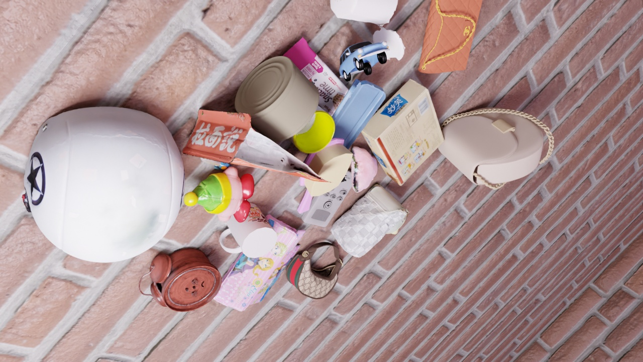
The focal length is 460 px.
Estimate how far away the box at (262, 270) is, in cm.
104.2
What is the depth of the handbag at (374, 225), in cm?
110.6
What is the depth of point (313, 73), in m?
0.862
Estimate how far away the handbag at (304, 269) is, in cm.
114.3
